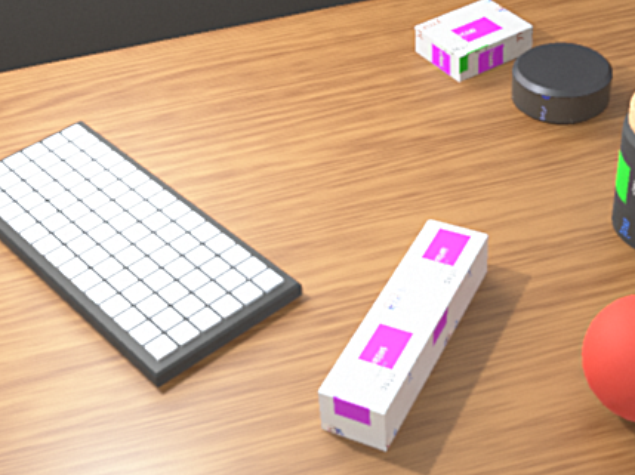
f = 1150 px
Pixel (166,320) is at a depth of 812mm.
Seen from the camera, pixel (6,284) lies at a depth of 877mm.
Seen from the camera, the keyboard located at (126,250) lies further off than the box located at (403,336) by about 115mm.
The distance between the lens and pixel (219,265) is 852mm.
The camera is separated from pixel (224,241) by 872mm.
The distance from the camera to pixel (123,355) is 809mm.
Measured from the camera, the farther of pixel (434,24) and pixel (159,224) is pixel (434,24).
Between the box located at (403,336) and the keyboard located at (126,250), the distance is 238mm.
